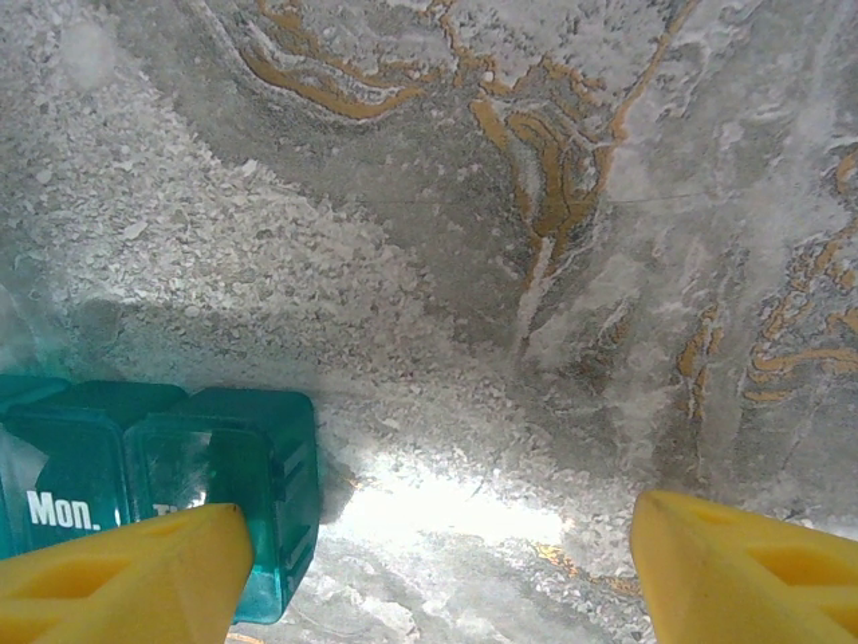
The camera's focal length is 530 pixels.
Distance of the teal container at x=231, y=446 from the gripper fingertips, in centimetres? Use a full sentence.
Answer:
The teal container at x=231, y=446 is located 4 centimetres from the end effector's fingertips.
